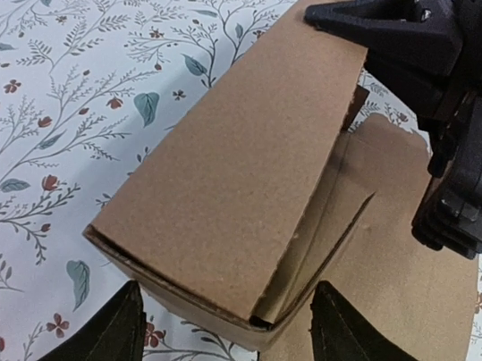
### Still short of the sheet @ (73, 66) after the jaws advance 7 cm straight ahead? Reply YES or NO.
YES

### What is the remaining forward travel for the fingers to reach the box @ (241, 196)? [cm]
0.6

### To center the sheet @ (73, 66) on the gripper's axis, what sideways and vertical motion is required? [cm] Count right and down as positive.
[-13.3, -4.7]

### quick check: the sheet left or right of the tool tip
left

